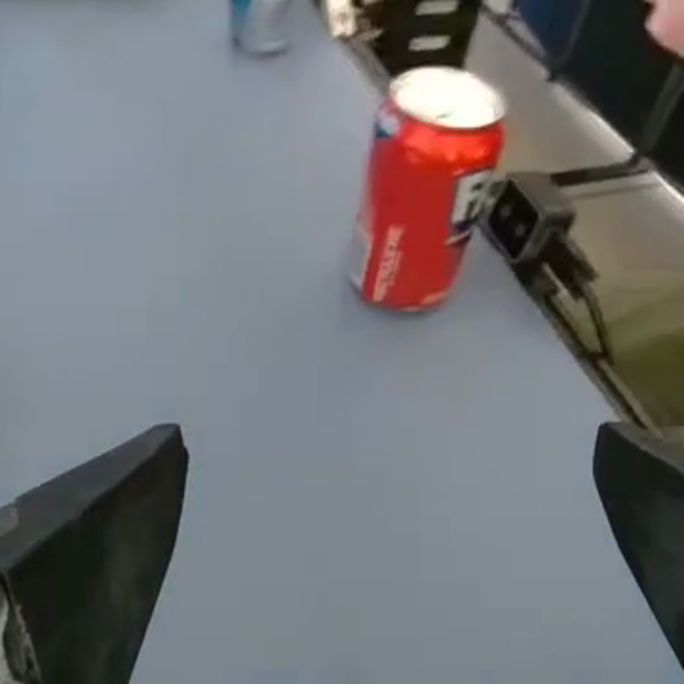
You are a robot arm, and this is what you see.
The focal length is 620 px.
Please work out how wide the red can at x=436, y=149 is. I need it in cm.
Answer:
approx. 6.0 cm
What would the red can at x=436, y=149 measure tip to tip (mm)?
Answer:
approx. 130 mm
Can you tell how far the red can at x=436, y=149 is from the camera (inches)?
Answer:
approx. 11.3 in
